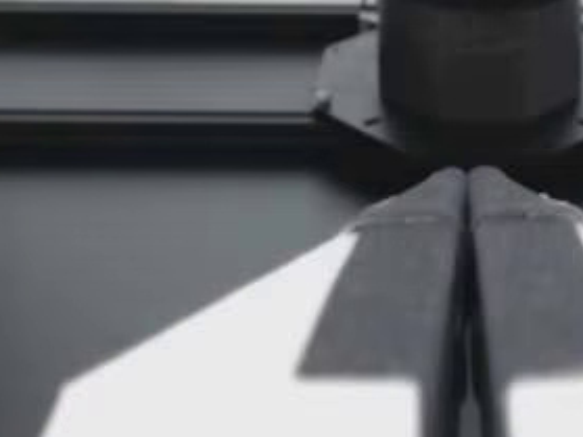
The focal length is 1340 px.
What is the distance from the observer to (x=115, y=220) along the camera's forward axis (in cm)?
75.8

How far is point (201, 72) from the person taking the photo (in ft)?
2.998

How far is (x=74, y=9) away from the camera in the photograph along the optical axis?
0.985m

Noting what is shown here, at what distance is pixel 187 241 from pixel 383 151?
0.121m

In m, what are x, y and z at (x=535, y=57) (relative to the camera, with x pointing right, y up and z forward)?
(0.138, 0.091, 0.746)

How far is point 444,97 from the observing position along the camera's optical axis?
2.487 ft

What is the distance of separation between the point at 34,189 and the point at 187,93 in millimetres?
136

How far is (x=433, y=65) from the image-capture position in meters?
0.752

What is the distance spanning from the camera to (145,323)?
67.3cm

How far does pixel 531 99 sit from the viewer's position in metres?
0.759

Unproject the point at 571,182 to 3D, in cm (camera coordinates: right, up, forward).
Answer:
(15.8, 2.0, 74.8)

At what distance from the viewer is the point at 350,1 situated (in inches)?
42.56

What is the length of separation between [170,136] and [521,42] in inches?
8.82

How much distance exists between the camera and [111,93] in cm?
89.3

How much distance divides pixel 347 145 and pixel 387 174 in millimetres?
36

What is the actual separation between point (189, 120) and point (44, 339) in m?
0.201

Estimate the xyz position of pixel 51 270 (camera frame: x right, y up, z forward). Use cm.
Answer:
(-12.3, -2.7, 71.9)

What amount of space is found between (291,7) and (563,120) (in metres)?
0.269
